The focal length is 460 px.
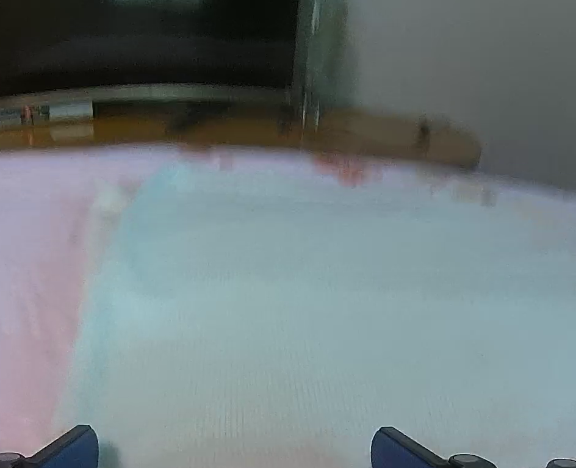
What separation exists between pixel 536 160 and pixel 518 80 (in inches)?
9.99

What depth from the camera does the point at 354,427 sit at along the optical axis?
0.17 meters

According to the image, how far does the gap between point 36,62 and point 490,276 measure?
869 millimetres

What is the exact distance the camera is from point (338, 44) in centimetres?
106.8

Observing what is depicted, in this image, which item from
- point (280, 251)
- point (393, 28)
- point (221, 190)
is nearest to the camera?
point (280, 251)

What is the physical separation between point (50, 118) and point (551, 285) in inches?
35.84

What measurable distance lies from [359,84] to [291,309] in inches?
39.55

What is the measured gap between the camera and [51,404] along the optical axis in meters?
0.16

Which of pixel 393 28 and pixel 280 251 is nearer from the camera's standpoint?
pixel 280 251

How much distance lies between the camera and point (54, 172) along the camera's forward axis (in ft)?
1.26

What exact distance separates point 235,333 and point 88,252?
0.12 meters

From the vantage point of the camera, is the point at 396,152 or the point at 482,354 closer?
the point at 482,354

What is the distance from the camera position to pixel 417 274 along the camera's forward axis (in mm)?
286

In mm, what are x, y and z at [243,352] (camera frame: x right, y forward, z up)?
(-20, 200, -53)

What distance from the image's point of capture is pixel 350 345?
215 millimetres

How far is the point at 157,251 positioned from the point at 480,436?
205mm

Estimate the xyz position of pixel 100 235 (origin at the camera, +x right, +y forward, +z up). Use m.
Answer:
(-0.121, 0.279, 0.002)

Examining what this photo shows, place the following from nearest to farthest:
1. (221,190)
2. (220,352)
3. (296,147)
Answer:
(220,352)
(221,190)
(296,147)

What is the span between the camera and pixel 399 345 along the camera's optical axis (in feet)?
0.72

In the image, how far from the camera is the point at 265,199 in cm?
35.9

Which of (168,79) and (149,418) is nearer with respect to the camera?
(149,418)

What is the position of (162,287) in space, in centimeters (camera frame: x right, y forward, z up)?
(-6.7, 23.6, -2.8)

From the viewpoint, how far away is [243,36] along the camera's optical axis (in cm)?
81.7
